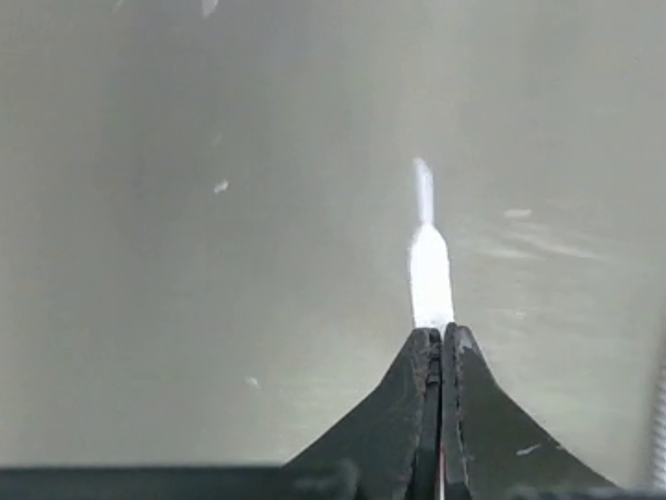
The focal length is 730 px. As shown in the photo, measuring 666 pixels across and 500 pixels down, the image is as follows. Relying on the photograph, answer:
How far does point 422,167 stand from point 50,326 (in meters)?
0.14

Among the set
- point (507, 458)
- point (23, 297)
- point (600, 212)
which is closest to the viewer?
point (507, 458)

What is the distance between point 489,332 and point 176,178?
12.6cm

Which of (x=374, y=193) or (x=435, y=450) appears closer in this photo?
(x=435, y=450)

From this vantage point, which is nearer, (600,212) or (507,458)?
(507,458)

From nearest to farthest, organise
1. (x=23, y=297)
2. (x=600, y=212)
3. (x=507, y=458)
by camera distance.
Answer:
1. (x=507, y=458)
2. (x=23, y=297)
3. (x=600, y=212)

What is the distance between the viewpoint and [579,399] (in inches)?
11.09

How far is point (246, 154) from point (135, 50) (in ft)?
0.15

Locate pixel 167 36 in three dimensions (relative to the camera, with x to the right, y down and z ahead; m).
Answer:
(-0.052, -0.069, 0.241)

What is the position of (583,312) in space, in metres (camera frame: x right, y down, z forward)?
(0.099, 0.025, 0.276)

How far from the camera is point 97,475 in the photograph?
37mm

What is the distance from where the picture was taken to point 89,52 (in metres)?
0.24

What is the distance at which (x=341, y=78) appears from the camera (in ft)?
0.82

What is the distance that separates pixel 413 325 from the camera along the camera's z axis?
0.27 meters

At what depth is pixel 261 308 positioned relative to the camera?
0.849ft

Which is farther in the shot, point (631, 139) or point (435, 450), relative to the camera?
point (631, 139)

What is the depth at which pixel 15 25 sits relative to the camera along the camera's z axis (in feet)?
0.77

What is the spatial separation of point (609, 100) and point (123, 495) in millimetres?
265

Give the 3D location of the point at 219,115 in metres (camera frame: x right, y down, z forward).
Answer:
(-0.037, -0.044, 0.247)

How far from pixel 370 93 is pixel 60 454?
162mm

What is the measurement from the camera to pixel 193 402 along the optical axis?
26.1 cm

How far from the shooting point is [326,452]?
87 mm

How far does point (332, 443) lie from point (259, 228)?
0.17m
